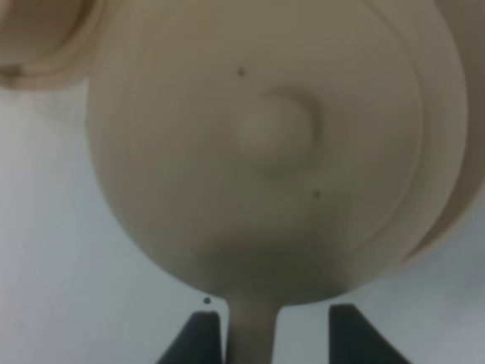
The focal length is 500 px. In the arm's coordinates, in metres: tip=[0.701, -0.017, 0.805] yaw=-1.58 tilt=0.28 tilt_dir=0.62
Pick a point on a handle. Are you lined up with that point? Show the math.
Handle: pixel (253, 318)
Going straight down, the gripper lands at: (269, 333)
Gap right in the picture ≈ -0.002 m
Gap up in the picture ≈ 0.009 m
Picture right, in the arm's axes = (cos(yaw), sin(yaw)) = (cos(-1.58), sin(-1.58)) = (-0.009, -1.000)
Picture up, in the arm's axes = (-sin(yaw), cos(yaw)) = (1.000, -0.009)
Move = gap right × picture right + gap up × picture up = -0.002 × (-0.009, -1.000) + 0.009 × (1.000, -0.009) = (0.009, 0.002) m
Goal = tip + move = (0.701, -0.017) + (0.009, 0.002) = (0.710, -0.015) m
Distance to move = √(0.009² + 0.002²) = 0.009 m
Lined up (within 0.02 m)? 0.009 < 0.02, so yes
